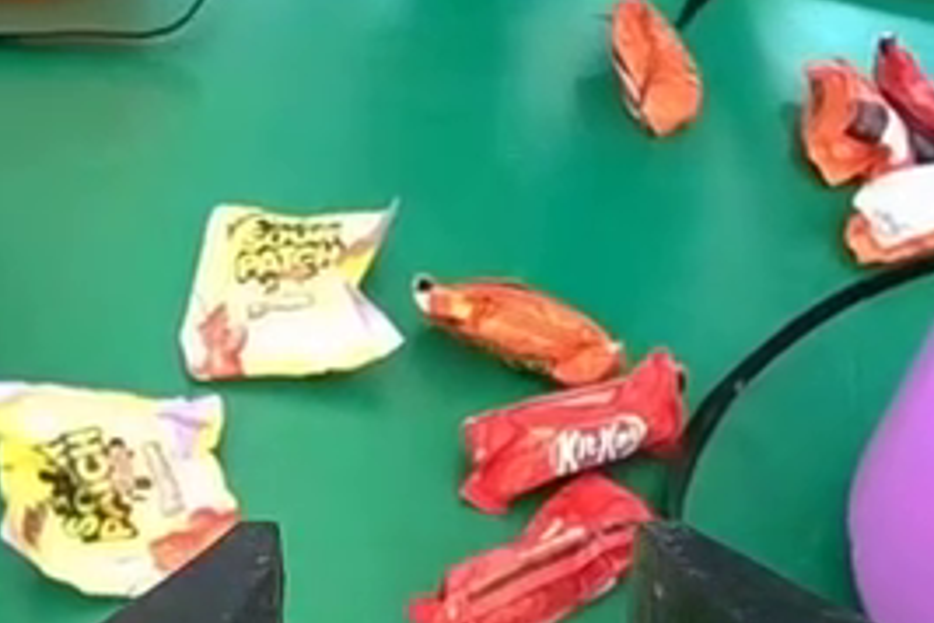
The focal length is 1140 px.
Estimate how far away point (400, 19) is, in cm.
52.8
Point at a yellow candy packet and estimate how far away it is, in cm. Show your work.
Pixel: (106, 467)
Edges: (91, 594), (105, 392)
Size in pixels = √((105 − 91)² + (594 − 392)²) = 202 px
Real size ≈ 6.2 cm
Depth = focal length × real size ÷ size in pixels = 1140 × 6.2 ÷ 202 = 35.0 cm
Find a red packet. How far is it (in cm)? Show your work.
Pixel: (508, 593)
Edges: (508, 544), (562, 618)
Size in pixels = √((562 − 508)² + (618 − 544)²) = 92 px
Real size ≈ 2.6 cm
Depth = focal length × real size ÷ size in pixels = 1140 × 2.6 ÷ 92 = 32.2 cm
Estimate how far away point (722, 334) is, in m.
0.418
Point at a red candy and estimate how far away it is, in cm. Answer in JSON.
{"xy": [571, 432], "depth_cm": 35.7}
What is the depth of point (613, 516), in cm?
34.2
